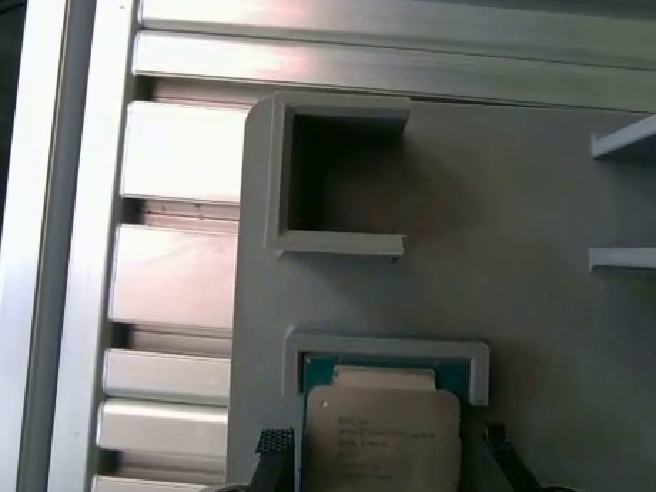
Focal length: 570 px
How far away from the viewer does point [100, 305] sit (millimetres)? Point [100, 305] is at a depth of 184 mm.
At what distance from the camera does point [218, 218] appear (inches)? In this image, the depth of point [218, 218] is roughly 7.3 in.
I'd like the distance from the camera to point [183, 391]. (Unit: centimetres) The distance between the lens and point [183, 391] is 18.3 cm.
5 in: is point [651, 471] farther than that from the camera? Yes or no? Yes.
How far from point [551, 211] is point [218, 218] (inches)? From point [218, 218] to point [551, 211] it is 4.1 in.
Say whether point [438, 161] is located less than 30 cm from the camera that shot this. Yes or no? Yes.
